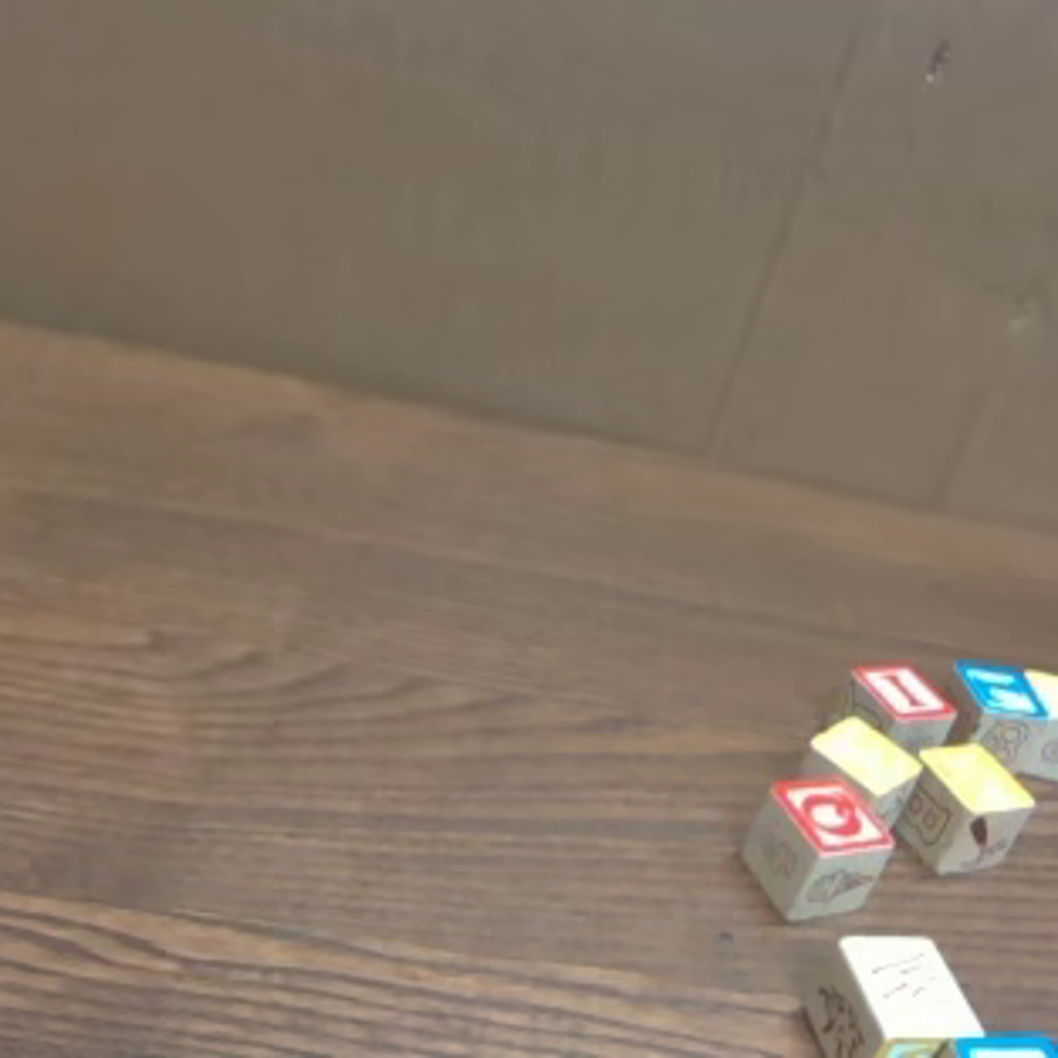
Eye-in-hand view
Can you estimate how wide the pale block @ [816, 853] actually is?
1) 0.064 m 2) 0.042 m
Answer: 2
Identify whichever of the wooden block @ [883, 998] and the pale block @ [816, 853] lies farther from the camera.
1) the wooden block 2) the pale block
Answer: 2
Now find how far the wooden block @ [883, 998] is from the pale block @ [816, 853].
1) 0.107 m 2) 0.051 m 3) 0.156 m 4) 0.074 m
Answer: 2
